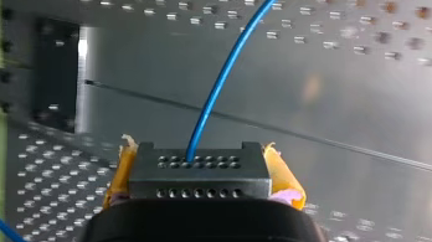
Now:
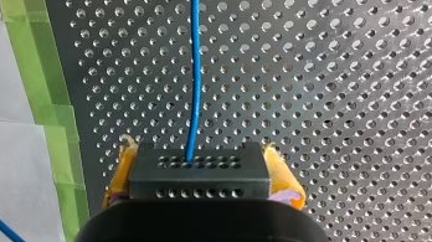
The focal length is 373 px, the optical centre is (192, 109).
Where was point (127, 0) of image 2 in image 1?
[69, 209]
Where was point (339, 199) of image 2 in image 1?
out of view
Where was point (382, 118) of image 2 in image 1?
out of view
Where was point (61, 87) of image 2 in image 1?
out of view
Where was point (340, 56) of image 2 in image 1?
out of view
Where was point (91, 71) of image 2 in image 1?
out of view
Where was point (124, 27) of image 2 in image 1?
[61, 230]
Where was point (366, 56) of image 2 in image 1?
out of view
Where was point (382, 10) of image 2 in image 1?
out of view
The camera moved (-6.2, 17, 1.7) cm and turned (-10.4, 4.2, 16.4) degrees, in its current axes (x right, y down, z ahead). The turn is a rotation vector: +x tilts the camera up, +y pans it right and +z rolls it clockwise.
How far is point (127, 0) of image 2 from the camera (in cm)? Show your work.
Same point in image 1: (69, 209)
Lens distortion: small
Without the rotation = (69, 209) rotated by (10.4, -4.2, -16.4) degrees = (67, 175)
Disparity in y = 175 - 0 = 175 px
Pixels from centre = 175 - 109 = 66 px
Depth = (focal length * move down - pixels from centre * move ahead) / disparity = (373 * 17 - 66 * 1.7) / 175 = (6341 - 112.2) / 175 = 6228.8 / 175 = 35.6 cm
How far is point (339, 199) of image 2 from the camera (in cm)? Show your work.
Same point in image 1: out of view, so can't triangulate
Estimated depth ~ 41.2 cm
